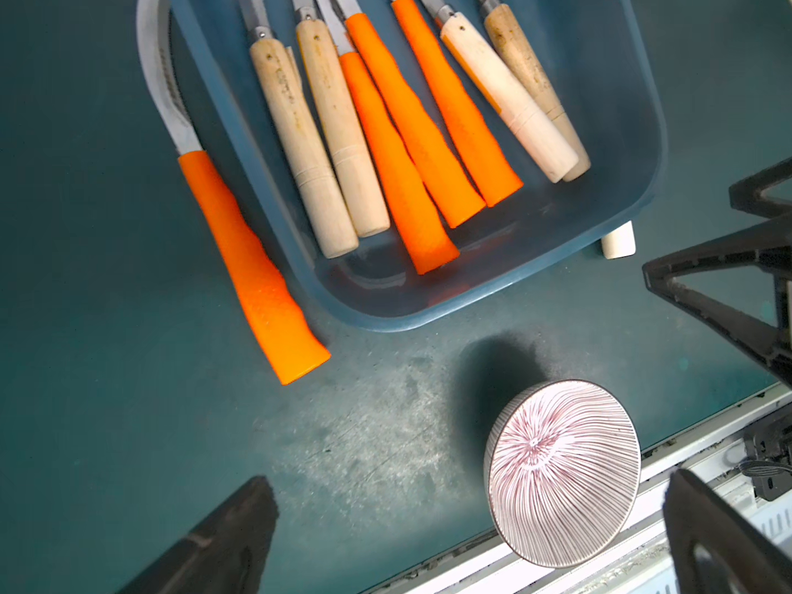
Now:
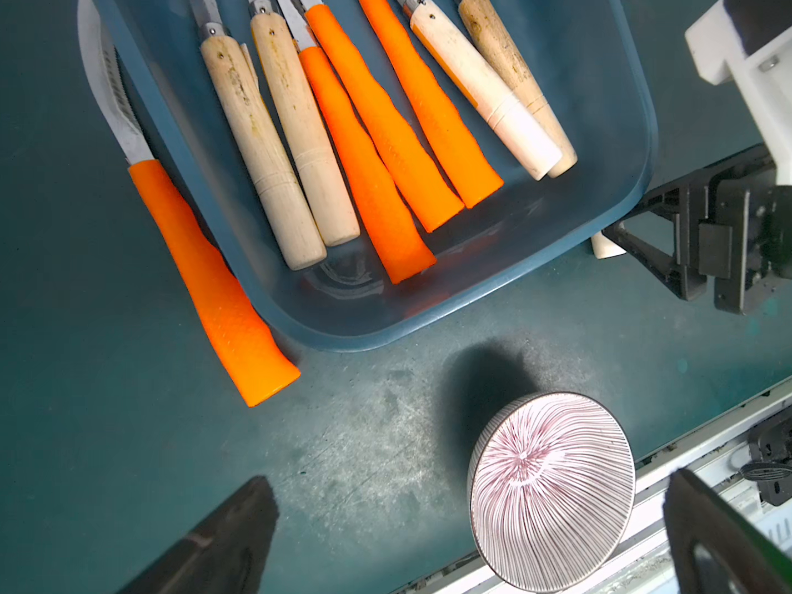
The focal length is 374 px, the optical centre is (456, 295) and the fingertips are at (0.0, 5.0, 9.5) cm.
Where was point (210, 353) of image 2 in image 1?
[248, 333]
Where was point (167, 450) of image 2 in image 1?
[203, 424]
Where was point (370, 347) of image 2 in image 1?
[399, 329]
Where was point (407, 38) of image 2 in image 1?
[437, 47]
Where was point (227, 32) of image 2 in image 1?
[275, 36]
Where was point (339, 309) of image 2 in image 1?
[369, 295]
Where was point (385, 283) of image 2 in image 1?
[408, 275]
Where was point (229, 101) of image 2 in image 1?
[275, 99]
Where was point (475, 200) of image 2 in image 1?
[495, 199]
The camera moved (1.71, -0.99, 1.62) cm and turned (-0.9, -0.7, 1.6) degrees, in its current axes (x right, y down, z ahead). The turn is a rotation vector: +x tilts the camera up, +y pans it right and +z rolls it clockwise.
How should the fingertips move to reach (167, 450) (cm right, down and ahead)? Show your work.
In image 1: (203, 424)
Lens distortion: small
Without the rotation = (203, 424) rotated by (0.9, 0.7, -1.6) degrees = (214, 423)
Shift in x = 214 - 167 = 47 px
Pixels from centre = 214 - 456 = -242 px
Depth = (focal length · move right - pixels from centre · move ahead) / shift = (374 · 1.71 - (-242) · 1.62) / 47 = (639.54 - (-392.04)) / 47 = 1031.58 / 47 = 21.9 cm
Right of the camera ≈ -17.0 cm
Down from the camera ≈ 8.5 cm
From the fingertips = (right, down, depth) - fingertips = (-17.0, 8.5, 21.9) - (0.0, 5.0, 9.5) = (-17.0, 3.5, 12.4) cm
Would closing now pinch that exact spot? no
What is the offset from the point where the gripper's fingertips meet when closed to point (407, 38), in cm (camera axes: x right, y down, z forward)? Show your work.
In image 1: (437, 47)
Lens distortion: small
Without the rotation = (437, 47) rotated by (0.9, 0.7, -1.6) degrees = (434, 39)
Shift in x = 434 - 407 = 27 px
Pixels from centre = 434 - 456 = -22 px
Depth = (focal length · move right - pixels from centre · move ahead) / shift = (374 · 1.71 - (-22) · 1.62) / 27 = (639.54 - (-35.64)) / 27 = 675.18 / 27 = 25.0 cm
Right of the camera ≈ -3.3 cm
Down from the camera ≈ -16.2 cm
From the fingertips = (right, down, depth) - fingertips = (-3.3, -16.2, 25.0) - (0.0, 5.0, 9.5) = (-3.3, -21.2, 15.5) cm
Would closing now pinch that exact spot? no
